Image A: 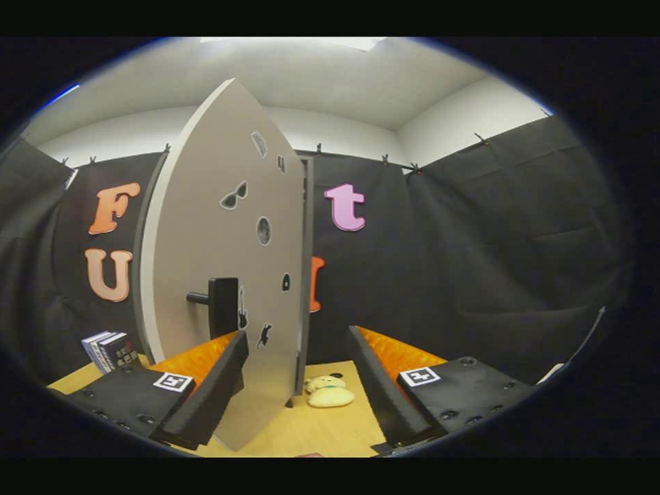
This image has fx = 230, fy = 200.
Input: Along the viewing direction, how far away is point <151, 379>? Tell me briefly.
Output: 5.5 centimeters from the camera.
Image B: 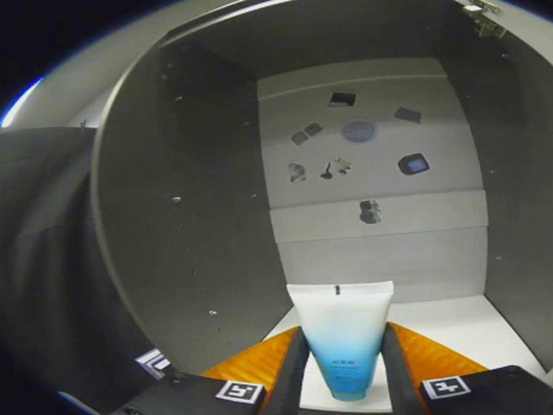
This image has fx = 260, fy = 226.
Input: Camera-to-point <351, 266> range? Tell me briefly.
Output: The camera is 41.6 centimeters from point <351, 266>.
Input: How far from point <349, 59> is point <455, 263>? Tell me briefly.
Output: roughly 49.6 centimeters
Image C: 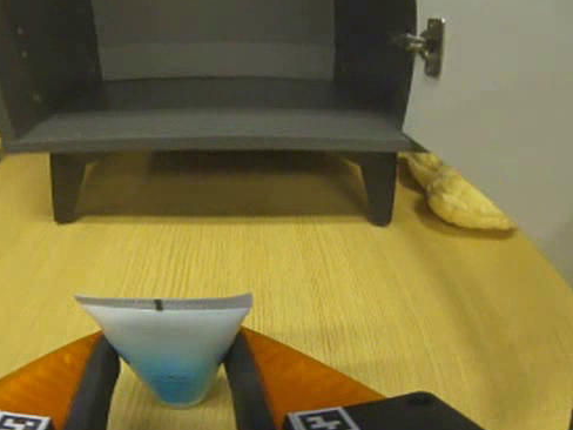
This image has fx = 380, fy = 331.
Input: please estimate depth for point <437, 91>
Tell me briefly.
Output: Estimated at 25.3 centimeters.
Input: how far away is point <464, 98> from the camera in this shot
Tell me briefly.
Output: It's about 22.3 centimeters away.
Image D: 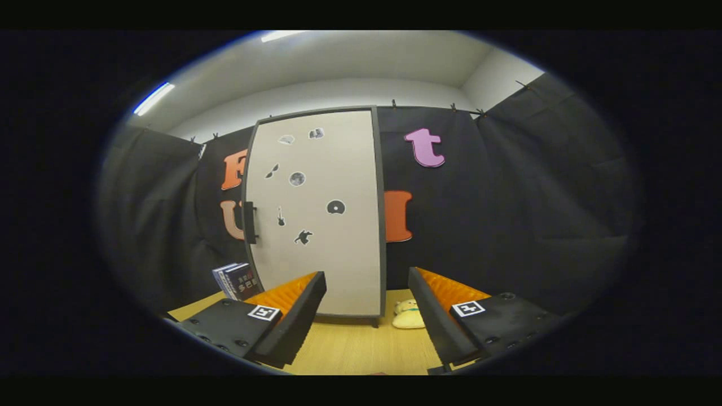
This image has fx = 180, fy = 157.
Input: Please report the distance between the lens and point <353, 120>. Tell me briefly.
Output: Roughly 41.1 centimeters from the viewpoint.
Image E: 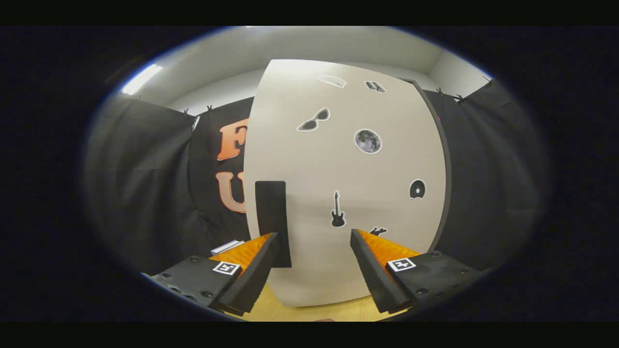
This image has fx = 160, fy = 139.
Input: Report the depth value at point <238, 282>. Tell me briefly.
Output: The depth is 6.4 centimeters.
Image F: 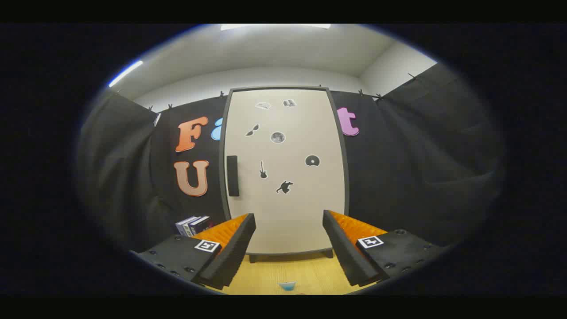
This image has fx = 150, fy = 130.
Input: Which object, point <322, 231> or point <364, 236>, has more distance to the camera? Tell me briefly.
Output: Point <322, 231> is the more distant one.
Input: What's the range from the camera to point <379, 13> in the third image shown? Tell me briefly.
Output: Estimated at 32.5 centimeters.
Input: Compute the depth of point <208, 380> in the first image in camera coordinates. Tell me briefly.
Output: Its depth is about 7.5 centimeters.
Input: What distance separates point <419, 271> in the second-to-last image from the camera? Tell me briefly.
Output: Looks like 6.0 centimeters.
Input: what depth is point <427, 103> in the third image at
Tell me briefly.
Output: 26.8 centimeters, roughly.
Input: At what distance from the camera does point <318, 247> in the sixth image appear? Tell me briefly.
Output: Around 39.1 centimeters.
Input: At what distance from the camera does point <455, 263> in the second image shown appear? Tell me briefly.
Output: Roughly 34.6 centimeters from the viewpoint.
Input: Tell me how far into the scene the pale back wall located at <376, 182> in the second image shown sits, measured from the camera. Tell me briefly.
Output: Looks like 40.9 centimeters.
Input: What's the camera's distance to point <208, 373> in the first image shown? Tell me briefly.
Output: Close to 8.0 centimeters.
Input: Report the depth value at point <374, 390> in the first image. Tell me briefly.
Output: Its depth is about 8.9 centimeters.
